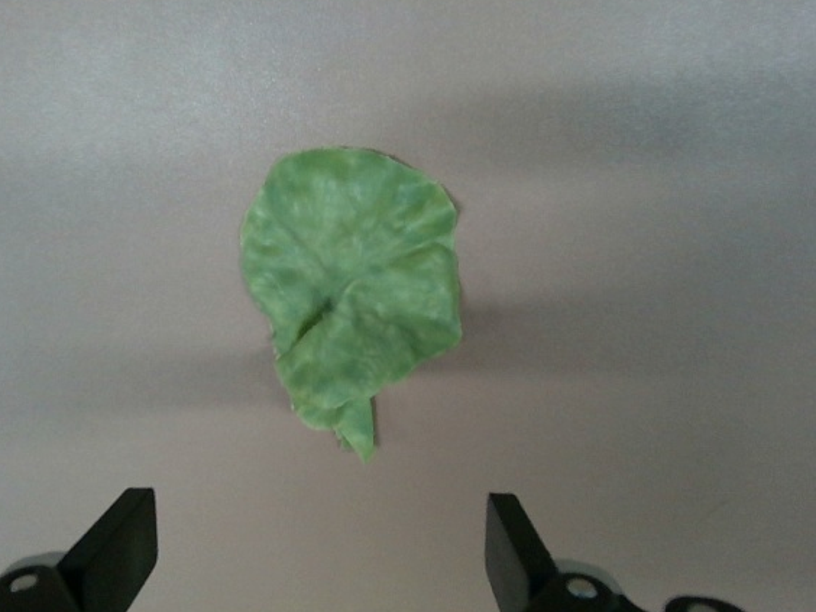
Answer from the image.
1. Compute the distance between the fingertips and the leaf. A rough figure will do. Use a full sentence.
The straight-line distance between the gripper tips and the leaf is 114 millimeters.
